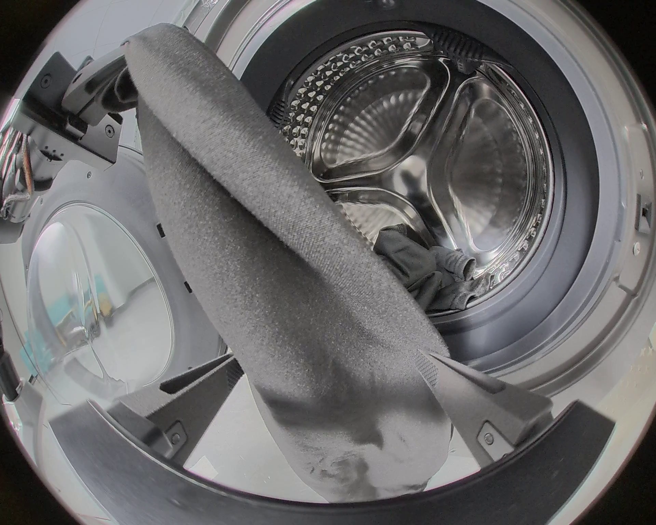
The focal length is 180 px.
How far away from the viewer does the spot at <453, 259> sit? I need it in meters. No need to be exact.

0.22

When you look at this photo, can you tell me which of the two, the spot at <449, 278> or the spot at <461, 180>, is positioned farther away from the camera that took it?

spot at <461, 180>

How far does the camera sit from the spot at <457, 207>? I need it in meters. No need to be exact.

0.29

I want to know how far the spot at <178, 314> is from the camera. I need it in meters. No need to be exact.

0.19

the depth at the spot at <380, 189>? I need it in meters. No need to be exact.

0.34

